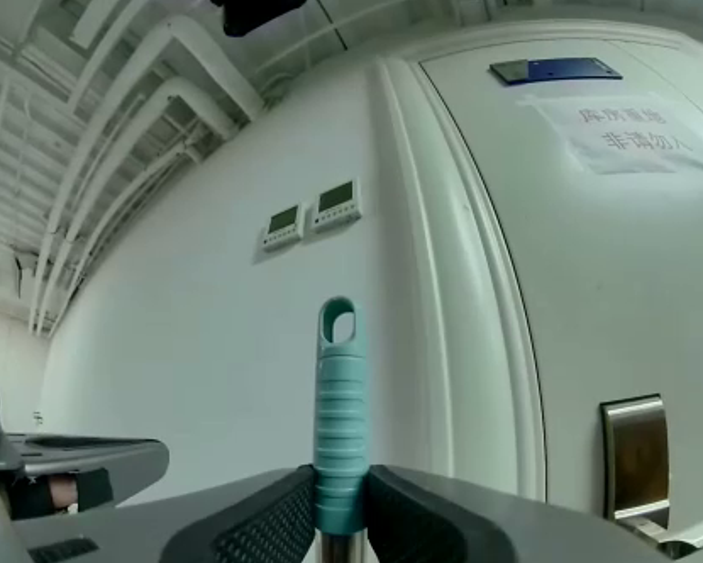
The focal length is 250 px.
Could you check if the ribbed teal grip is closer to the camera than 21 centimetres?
yes
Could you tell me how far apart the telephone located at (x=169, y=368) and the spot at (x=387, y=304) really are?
I can't spot any telephone.
